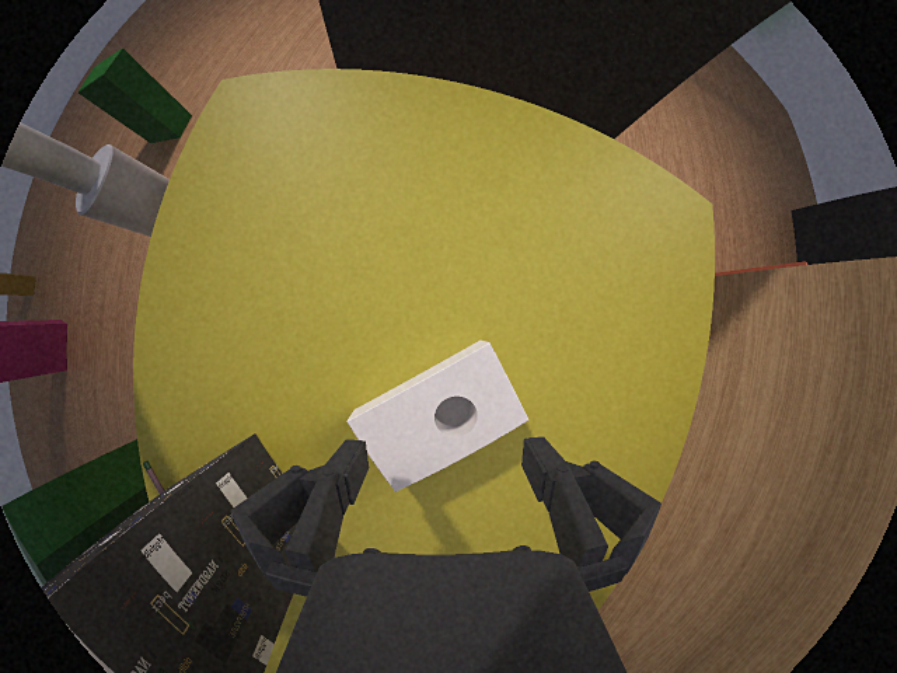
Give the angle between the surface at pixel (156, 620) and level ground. roughly 90°
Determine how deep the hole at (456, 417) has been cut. roughly 22 mm
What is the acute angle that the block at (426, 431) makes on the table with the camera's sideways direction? roughly 29°
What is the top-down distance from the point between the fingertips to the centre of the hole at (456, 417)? roughly 15 mm
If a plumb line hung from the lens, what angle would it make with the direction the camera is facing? roughly 7°
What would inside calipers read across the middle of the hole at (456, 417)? roughly 26 mm
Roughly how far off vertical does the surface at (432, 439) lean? roughly 90°
